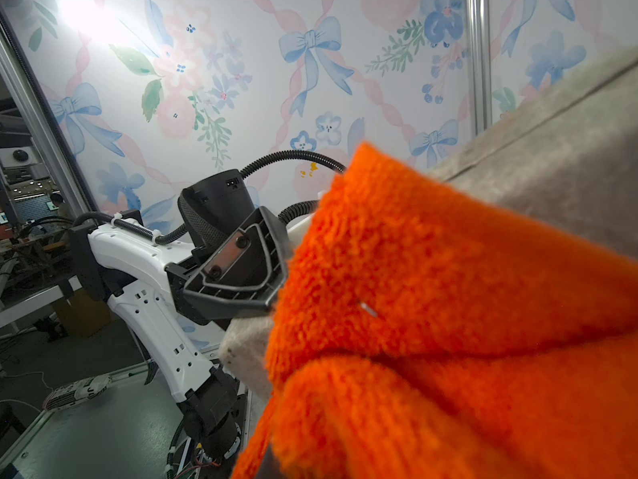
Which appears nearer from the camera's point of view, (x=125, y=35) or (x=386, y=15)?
(x=125, y=35)

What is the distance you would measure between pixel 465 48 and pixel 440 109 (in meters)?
0.140

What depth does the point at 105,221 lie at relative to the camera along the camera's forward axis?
15.37 inches

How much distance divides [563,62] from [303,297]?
0.727m

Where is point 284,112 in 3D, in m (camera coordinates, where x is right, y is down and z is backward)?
(-0.082, -0.281, -0.640)

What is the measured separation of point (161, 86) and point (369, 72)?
478mm

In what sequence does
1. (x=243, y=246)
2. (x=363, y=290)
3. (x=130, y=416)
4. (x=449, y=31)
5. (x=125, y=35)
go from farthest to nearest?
(x=449, y=31) > (x=130, y=416) > (x=125, y=35) > (x=243, y=246) > (x=363, y=290)

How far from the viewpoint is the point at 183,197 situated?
22.1cm

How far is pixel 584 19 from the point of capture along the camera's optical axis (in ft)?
1.535

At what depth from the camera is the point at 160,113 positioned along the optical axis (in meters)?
0.608

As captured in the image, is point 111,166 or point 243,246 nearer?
point 243,246

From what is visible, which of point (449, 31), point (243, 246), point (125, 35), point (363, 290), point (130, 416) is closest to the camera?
point (363, 290)

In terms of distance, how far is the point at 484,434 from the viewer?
5.1 cm

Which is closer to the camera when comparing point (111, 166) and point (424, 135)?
point (111, 166)

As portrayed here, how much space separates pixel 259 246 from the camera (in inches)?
5.95

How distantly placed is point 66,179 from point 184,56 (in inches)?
14.57

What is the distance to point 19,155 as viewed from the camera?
55.9 cm

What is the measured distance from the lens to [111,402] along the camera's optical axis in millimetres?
674

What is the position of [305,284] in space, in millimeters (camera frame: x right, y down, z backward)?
(-3, 10, -62)

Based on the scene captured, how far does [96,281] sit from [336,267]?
0.463 metres

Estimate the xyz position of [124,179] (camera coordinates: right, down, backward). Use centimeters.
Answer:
(-46.6, -13.3, -64.1)

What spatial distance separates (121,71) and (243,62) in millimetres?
260

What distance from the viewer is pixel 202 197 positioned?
0.223 m
